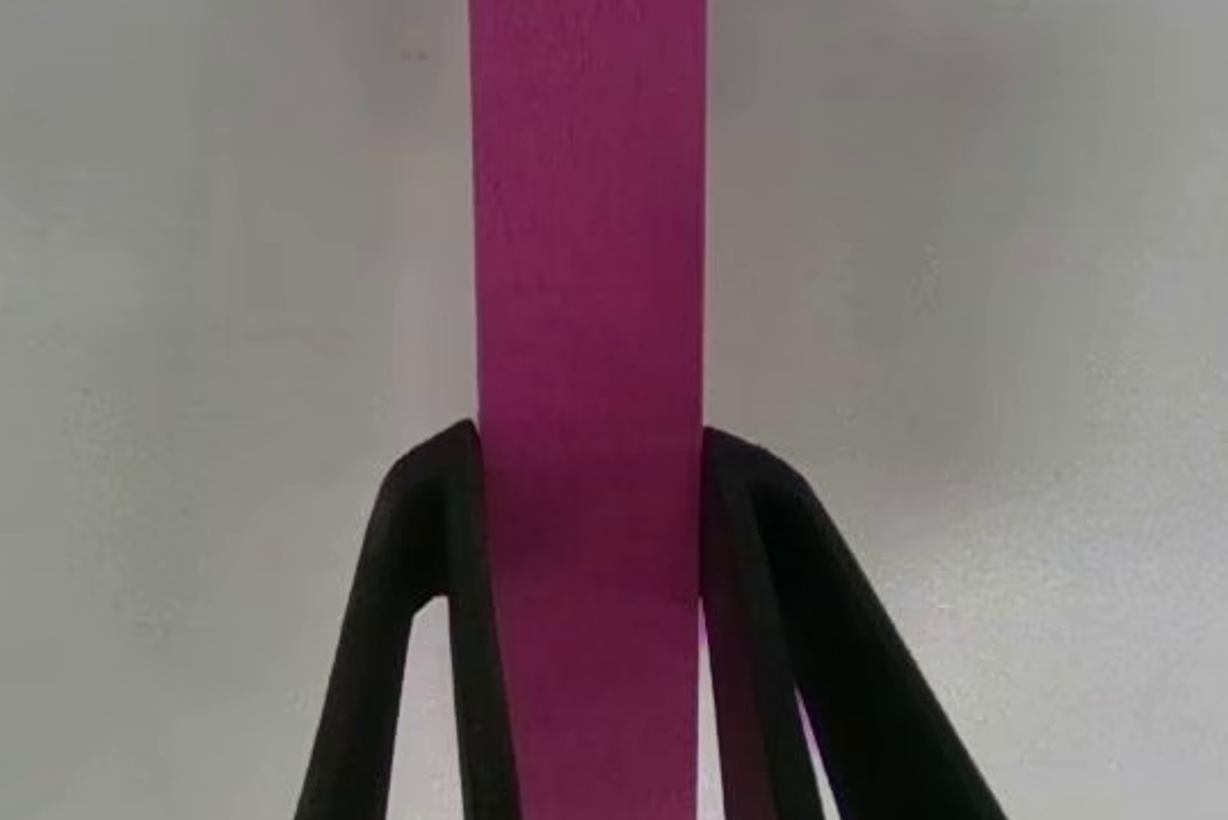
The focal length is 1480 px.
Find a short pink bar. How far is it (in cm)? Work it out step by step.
Pixel: (587, 416)
Edge pixels: (478, 440), (704, 440)
Size in pixels = 704 − 478 = 226 px
Physical size ≈ 1.8 cm
Distance from the camera = focal length × physical size ÷ size in pixels = 1480 × 1.8 ÷ 226 = 11.8 cm
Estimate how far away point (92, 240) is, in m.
0.142
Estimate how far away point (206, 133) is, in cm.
13.9
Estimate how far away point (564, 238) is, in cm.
11.1
